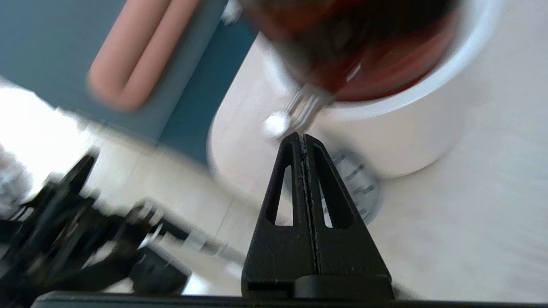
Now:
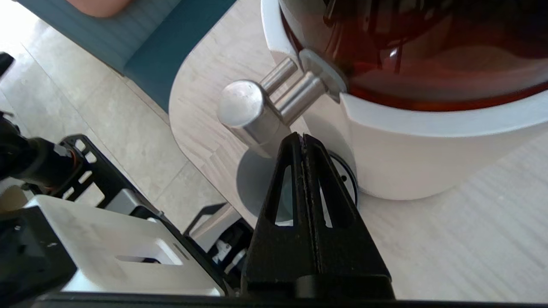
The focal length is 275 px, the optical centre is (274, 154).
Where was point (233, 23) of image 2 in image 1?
[244, 81]
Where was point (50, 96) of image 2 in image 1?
[99, 183]
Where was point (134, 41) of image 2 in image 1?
[164, 117]
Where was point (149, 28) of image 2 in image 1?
[173, 103]
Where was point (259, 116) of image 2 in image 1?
[287, 130]
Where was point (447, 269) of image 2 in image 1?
[465, 218]
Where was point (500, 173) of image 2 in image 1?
[482, 132]
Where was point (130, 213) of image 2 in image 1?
[199, 250]
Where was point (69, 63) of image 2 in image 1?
[108, 151]
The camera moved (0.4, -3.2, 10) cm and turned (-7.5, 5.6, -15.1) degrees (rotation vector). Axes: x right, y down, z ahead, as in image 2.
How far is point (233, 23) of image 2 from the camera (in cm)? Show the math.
Same point in image 1: (244, 81)
Lens distortion: small
With the camera's turn undone = (244, 81) rotated by (7.5, -5.6, 15.1) degrees = (241, 31)
Shift in x = 241 − 233 = 8 px, too small to triangulate
Depth by eye ≈ 48.7 cm
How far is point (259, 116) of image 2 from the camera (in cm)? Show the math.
Same point in image 1: (287, 130)
Lens distortion: small
With the camera's turn undone = (287, 130) rotated by (7.5, -5.6, 15.1) degrees = (271, 94)
Shift in y = 94 − 116 = -22 px
Pixels from centre = 94 − 154 = -60 px
Depth = (focal length × move down − pixels from centre × move ahead) ÷ shift = (275 × (-3.2) − (-60) × 10) ÷ (-22) = (-880 − (-600)) ÷ (-22) = -280 ÷ (-22) = 12.7 cm
